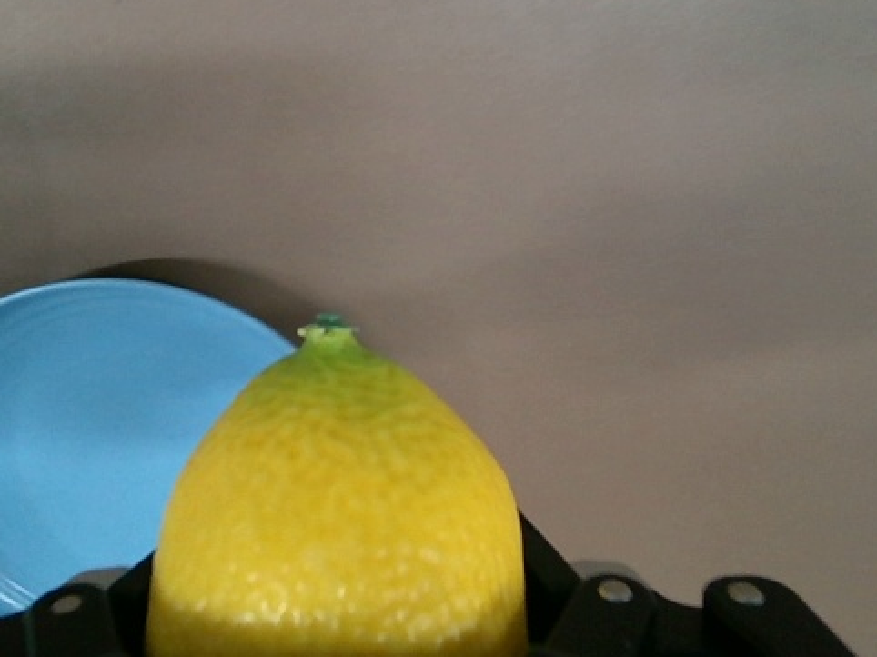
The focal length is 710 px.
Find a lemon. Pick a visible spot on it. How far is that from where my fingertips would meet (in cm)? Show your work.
Where the fingertips would meet: at (365, 508), depth ≈ 16.4 cm
Lemon: at (337, 534), depth ≈ 9.2 cm
Ahead = object depth − fingertip depth = 9.2 − 16.4 = -7.2 cm
Right of the fingertips ≈ 0.1 cm
Down from the fingertips ≈ -2.3 cm
Distance = √(ahead² + right² + down²) = √((-7.2)² + 0.1² + (-2.3)²) = 7.6 cm
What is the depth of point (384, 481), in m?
0.097
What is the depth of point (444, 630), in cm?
9.0
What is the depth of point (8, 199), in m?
0.271
